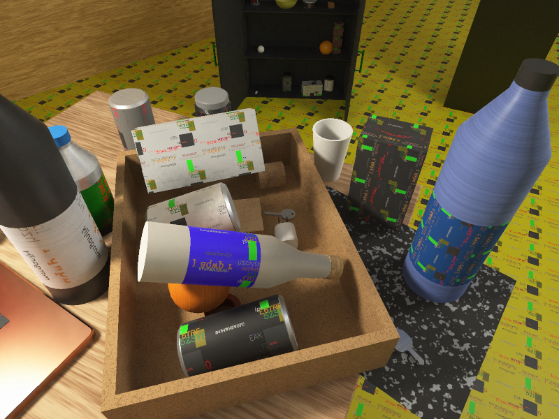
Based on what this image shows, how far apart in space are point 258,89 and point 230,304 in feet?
7.672

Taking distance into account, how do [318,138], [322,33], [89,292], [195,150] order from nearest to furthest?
1. [89,292]
2. [195,150]
3. [318,138]
4. [322,33]

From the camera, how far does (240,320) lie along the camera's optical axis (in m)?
0.412

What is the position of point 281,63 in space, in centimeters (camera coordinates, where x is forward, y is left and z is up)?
(257.8, -1.2, 97.3)

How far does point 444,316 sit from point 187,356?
0.329m

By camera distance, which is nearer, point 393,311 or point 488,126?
point 488,126

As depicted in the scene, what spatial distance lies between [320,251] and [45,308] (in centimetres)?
37.7

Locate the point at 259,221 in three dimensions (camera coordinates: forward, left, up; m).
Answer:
(0.583, 0.030, -0.017)

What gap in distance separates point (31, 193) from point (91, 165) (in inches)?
5.49

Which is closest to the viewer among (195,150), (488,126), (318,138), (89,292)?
(488,126)

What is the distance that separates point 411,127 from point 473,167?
0.180 meters

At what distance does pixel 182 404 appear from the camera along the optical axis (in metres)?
0.389

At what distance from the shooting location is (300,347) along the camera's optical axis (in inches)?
18.59

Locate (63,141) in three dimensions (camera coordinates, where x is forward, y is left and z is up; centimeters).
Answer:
(48.0, 26.9, 8.5)

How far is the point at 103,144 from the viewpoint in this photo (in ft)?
2.504

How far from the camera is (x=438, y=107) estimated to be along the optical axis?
2.508 metres

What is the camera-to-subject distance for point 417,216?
1824mm

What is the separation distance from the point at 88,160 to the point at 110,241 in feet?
0.457

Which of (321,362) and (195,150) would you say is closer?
(321,362)

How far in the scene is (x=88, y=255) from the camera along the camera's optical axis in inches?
18.70

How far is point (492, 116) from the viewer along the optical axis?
0.356 m

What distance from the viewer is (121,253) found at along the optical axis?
0.480 meters

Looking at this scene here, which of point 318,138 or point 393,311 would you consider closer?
point 393,311
